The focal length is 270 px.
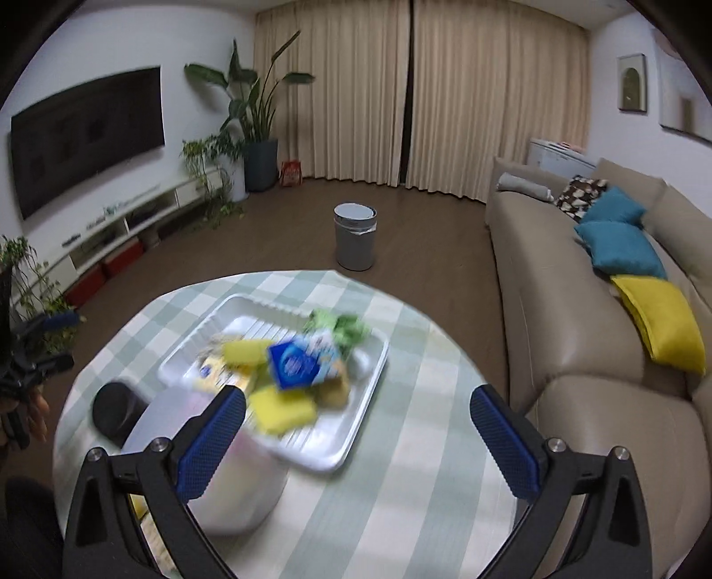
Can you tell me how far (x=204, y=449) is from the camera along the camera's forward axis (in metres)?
0.07

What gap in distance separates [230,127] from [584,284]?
294.2cm

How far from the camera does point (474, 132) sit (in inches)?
77.07

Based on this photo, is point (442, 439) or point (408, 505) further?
point (442, 439)

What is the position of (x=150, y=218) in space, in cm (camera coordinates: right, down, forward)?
(-150.5, -66.4, 149.4)

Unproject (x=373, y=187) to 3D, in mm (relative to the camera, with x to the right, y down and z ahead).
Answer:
(164, -1211, 2521)

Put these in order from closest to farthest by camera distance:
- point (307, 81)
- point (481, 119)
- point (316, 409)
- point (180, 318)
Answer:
1. point (316, 409)
2. point (180, 318)
3. point (307, 81)
4. point (481, 119)

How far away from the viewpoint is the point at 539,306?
2.177 feet

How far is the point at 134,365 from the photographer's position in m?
0.33

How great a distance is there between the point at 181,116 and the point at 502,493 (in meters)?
2.82

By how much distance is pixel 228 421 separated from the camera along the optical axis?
0.299 ft

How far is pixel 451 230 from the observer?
1.77m

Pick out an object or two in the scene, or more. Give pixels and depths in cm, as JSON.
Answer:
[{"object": "yellow packet", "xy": [213, 369], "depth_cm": 30.4}, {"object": "translucent white tub", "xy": [231, 481], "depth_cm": 15.0}, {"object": "blue tissue pack", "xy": [296, 363], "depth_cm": 27.4}, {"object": "white ribbed plastic tray", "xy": [360, 401], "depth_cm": 28.2}, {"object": "green cloth", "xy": [342, 327], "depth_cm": 31.3}]

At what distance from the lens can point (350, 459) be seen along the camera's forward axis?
256 millimetres

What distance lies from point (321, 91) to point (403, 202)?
1.50 meters

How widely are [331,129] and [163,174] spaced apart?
5.552 ft

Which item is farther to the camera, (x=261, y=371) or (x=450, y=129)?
(x=450, y=129)

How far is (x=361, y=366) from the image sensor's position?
351 millimetres
